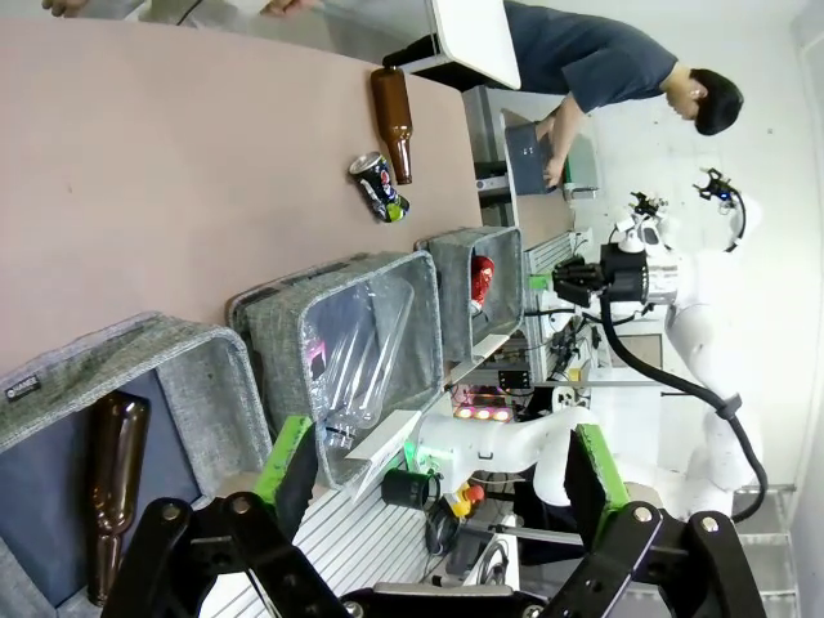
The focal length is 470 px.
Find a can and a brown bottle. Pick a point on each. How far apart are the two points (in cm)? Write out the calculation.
Can: pixel (370, 168), depth ≈ 64.5 cm
Brown bottle: pixel (390, 97), depth ≈ 67.9 cm
Offset across the image ≈ 13.4 cm
Depth offset = 67.9 - 64.5 = 3.4 cm
Straight-line distance = √(offset across the image² + depth offset²) = √(13.4² + 3.4²) = 13.8 cm
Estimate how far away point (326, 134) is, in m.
0.610
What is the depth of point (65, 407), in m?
0.248
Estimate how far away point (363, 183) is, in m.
0.660
